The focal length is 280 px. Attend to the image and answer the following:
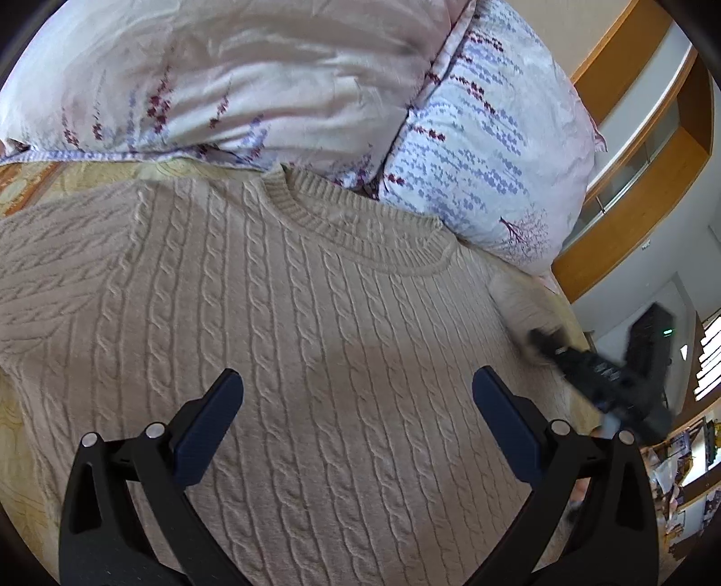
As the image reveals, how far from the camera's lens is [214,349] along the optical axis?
13.2 cm

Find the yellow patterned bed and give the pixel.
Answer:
(27,487)

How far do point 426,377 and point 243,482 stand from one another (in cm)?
14.2

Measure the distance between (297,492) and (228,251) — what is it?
0.153m

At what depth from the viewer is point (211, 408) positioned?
0.080 metres

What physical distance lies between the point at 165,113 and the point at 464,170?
307 mm

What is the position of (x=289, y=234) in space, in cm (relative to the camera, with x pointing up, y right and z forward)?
(4.7, -5.4, 20.8)

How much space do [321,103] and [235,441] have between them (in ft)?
0.839

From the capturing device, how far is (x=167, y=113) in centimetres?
14.9

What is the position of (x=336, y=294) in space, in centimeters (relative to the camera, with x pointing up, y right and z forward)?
(0.0, -1.6, 19.9)

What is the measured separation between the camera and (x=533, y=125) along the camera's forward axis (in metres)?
0.262

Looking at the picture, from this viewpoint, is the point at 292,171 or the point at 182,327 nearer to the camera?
the point at 182,327

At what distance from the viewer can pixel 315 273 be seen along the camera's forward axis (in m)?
0.200

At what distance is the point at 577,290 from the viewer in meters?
1.325

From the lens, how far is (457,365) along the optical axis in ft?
0.708

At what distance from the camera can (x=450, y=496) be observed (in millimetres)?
140

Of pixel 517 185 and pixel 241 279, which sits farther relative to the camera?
pixel 517 185

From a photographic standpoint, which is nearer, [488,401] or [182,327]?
[488,401]
